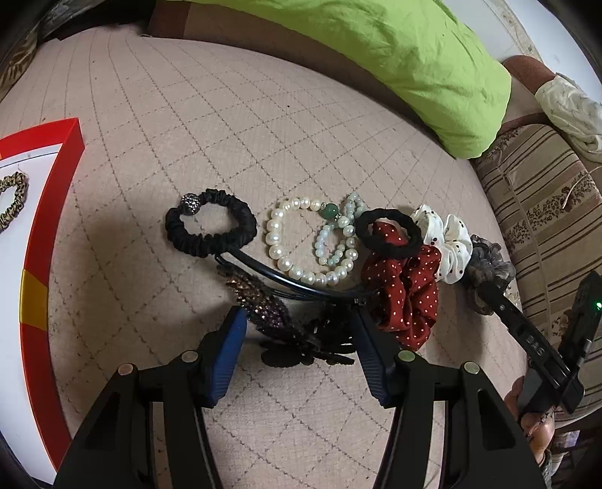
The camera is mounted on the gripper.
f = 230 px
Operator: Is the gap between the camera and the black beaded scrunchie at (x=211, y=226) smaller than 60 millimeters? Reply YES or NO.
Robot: NO
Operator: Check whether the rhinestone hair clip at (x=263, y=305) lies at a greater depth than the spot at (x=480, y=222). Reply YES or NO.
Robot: NO
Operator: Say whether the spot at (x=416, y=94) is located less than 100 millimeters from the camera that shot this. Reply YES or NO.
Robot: NO
